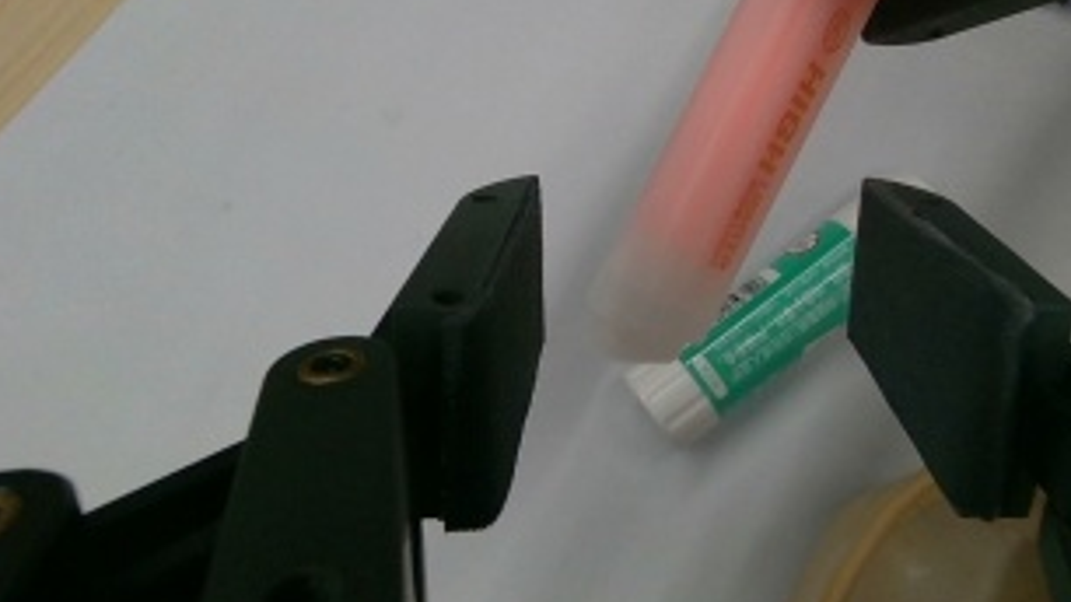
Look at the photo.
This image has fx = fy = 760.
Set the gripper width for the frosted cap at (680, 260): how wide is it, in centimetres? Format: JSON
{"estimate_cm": 2.0}
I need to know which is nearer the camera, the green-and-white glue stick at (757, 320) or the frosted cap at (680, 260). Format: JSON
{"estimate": "frosted cap"}
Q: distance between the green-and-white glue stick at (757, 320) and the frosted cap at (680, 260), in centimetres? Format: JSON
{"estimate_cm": 8.0}
